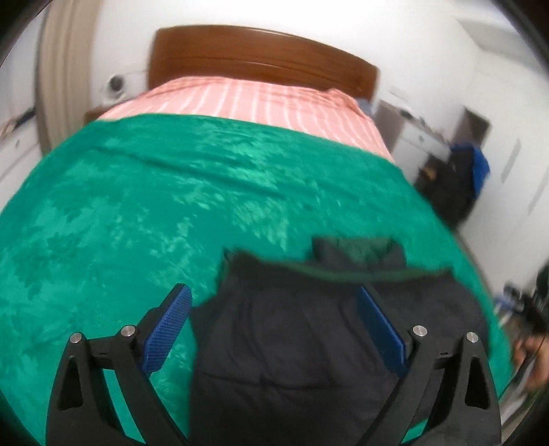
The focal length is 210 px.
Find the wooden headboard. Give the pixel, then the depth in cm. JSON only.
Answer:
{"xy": [261, 58], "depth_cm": 123.7}

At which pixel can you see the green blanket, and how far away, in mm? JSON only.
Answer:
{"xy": [137, 206], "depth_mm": 381}

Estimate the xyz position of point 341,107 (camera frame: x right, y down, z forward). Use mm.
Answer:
(528, -945, 1381)

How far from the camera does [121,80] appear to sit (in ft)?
4.001

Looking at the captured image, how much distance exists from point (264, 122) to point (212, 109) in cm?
29.6

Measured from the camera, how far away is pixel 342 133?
1.169 m

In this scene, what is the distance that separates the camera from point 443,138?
1612 mm

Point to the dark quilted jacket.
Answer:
(302, 329)

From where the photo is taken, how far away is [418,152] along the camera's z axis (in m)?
1.487

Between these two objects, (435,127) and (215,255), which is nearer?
(215,255)

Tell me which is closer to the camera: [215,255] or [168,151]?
[215,255]

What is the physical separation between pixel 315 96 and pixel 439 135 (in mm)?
1530

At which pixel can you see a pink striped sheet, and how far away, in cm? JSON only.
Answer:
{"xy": [240, 100], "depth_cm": 110.8}

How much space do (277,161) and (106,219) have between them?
1.646 feet

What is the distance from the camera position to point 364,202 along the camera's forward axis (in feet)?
1.874

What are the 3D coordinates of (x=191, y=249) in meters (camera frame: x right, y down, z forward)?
(-0.136, 0.032, 0.339)

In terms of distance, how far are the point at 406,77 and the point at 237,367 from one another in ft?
7.958

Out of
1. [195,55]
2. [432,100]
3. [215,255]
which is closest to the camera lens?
[215,255]

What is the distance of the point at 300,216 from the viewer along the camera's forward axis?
0.463 meters

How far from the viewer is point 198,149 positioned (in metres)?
0.582

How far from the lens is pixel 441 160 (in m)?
1.508
